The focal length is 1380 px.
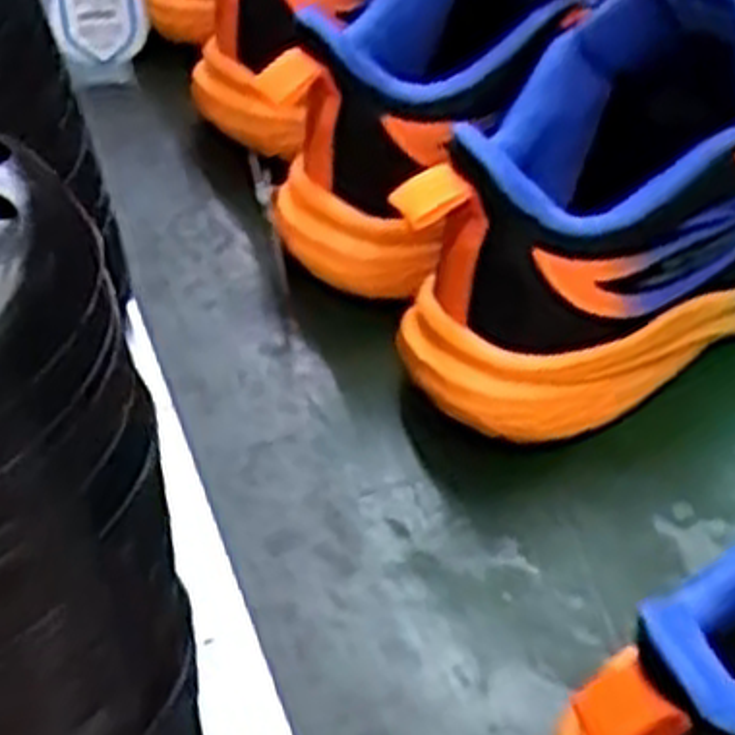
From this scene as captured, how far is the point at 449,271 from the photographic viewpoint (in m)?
0.47

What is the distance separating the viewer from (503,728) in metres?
0.43

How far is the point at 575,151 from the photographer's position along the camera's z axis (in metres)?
0.52

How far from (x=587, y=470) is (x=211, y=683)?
163 millimetres

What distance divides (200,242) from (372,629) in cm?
21.7

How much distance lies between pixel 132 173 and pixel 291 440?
18.2 cm

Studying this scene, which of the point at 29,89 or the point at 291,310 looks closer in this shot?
the point at 29,89

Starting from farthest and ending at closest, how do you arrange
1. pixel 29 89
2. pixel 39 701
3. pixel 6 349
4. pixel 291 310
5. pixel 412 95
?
pixel 291 310 → pixel 412 95 → pixel 29 89 → pixel 39 701 → pixel 6 349

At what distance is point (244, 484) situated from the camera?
50.1 cm

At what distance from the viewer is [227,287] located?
1.859 ft

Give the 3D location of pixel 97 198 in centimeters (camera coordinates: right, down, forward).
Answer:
(-9.3, -5.8, 47.7)

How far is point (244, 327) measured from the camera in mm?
554

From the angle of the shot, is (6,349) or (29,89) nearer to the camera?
(6,349)

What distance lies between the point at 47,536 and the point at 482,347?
271 millimetres

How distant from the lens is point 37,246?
22.1 cm

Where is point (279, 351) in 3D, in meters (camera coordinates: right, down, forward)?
(-0.035, -0.006, 0.549)

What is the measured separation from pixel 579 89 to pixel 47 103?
185mm

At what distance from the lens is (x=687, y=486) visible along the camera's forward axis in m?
0.49

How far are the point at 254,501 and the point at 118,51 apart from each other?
0.29m

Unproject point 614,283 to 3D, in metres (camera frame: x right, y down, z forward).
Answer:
(0.082, -0.027, 0.473)

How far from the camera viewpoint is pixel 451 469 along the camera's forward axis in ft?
1.65

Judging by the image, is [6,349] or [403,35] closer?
[6,349]

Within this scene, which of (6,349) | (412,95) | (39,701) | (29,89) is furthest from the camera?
(412,95)
